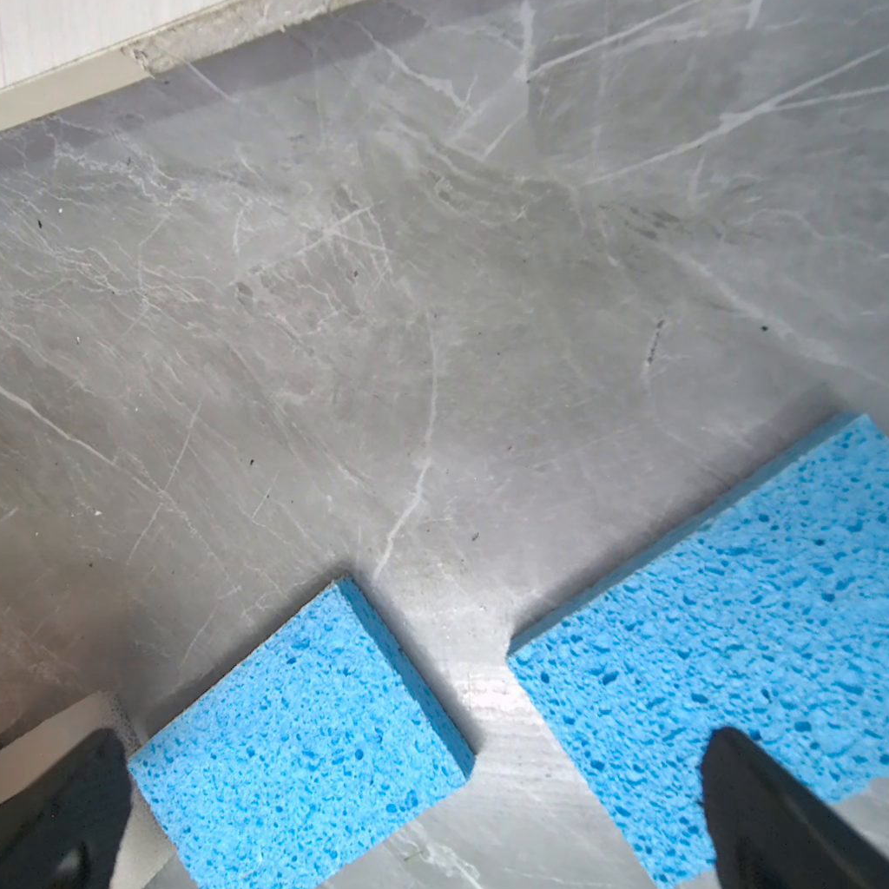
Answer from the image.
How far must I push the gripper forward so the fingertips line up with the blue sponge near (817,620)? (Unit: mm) roughly 61 mm
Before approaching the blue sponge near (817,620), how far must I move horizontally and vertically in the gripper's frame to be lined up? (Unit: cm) right by 11.1 cm / down by 2.9 cm
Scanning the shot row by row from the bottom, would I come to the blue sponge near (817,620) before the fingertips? no
